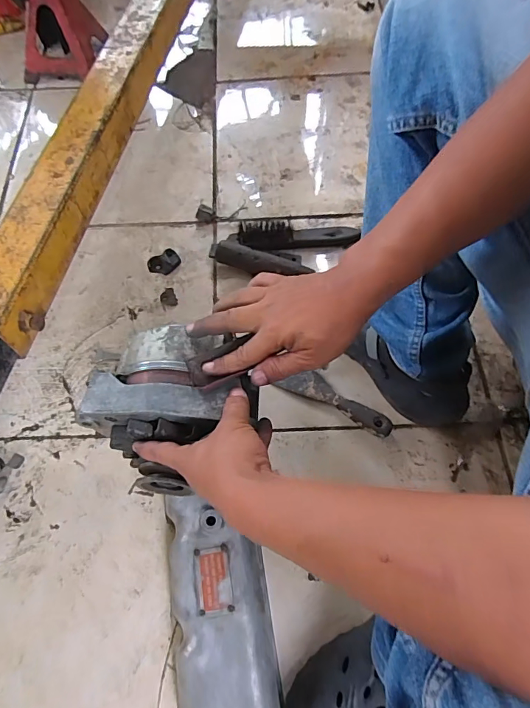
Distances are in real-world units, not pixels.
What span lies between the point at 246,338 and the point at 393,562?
0.825 feet

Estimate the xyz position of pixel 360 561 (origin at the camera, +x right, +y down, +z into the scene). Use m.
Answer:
(0.047, 0.103, 0.206)

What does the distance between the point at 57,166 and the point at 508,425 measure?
0.752 meters

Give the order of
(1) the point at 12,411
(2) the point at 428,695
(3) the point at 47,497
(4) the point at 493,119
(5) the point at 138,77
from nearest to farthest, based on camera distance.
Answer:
(2) the point at 428,695 → (4) the point at 493,119 → (3) the point at 47,497 → (1) the point at 12,411 → (5) the point at 138,77

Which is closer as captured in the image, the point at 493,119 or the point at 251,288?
the point at 493,119

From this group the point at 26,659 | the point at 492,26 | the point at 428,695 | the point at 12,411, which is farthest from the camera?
the point at 12,411

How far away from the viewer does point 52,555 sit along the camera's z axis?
51.8 centimetres

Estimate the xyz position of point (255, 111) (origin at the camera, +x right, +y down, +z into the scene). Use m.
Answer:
(-0.024, -0.511, 0.932)

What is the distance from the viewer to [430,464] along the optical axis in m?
0.598

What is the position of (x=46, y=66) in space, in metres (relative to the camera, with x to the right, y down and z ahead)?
(-0.478, -0.618, 0.931)

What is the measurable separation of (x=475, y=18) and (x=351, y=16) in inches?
37.24

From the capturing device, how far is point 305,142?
89.9 centimetres

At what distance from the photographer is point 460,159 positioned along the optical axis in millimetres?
306

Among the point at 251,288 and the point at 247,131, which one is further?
the point at 247,131

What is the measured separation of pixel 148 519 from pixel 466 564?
1.518ft

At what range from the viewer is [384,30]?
15.48 inches

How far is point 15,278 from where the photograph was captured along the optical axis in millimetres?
514

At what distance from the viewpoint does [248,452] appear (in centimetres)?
30.7

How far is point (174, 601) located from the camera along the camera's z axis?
1.509 feet

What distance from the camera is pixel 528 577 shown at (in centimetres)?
16.1

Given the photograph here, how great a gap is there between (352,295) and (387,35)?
23.5cm

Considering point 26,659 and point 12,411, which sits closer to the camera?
point 26,659

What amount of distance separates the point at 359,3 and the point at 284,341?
1165 millimetres
